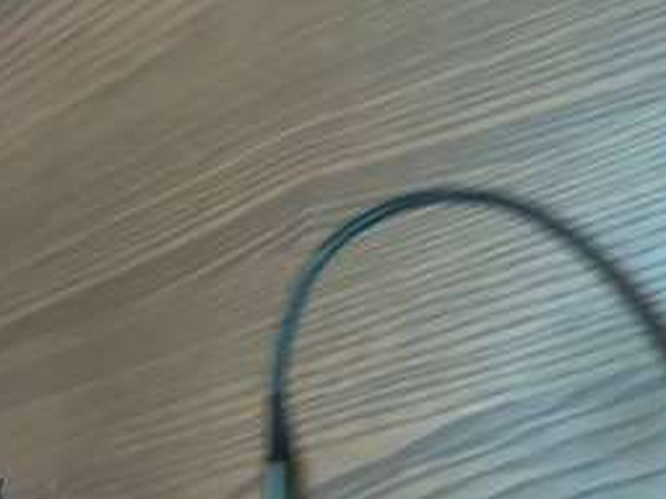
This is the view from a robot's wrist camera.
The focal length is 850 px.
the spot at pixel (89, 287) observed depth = 38.5 cm
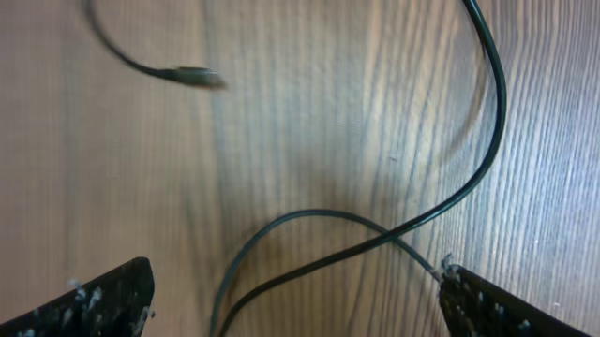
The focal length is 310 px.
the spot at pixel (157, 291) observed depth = 22.1 cm
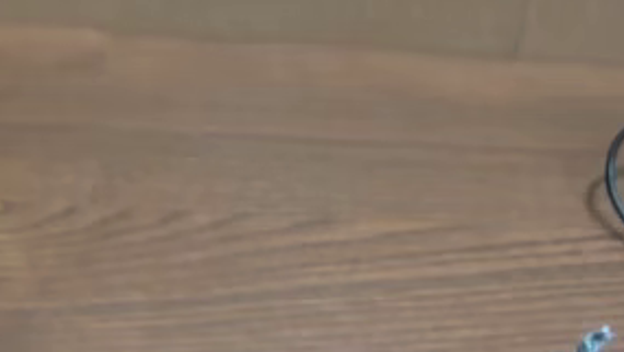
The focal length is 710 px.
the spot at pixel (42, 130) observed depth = 44.3 cm
